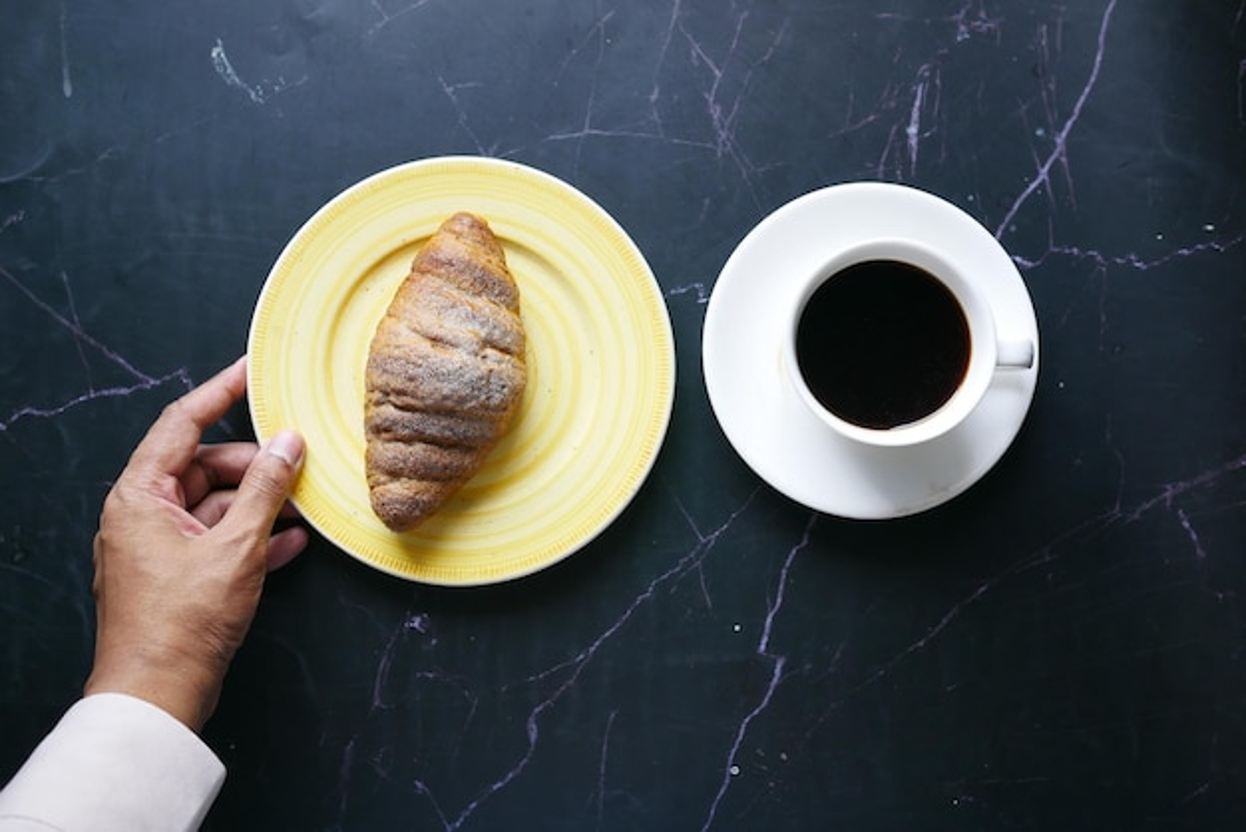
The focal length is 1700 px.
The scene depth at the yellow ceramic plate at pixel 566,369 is 78.7 centimeters.
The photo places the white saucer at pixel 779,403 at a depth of 76.5 centimeters.
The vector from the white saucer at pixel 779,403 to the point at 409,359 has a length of 16.6 centimeters.
